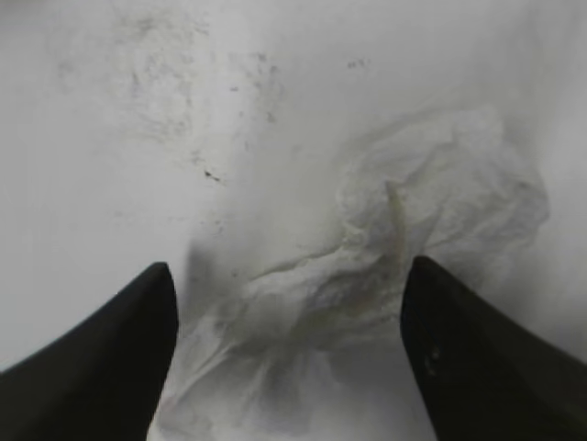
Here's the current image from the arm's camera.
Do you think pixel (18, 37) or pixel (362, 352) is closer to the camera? pixel (18, 37)
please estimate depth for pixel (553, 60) about 12.8 centimeters
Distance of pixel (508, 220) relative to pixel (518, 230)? about 0.5 centimeters
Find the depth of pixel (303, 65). about 12.8 centimeters
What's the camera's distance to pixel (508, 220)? about 13.8 centimeters
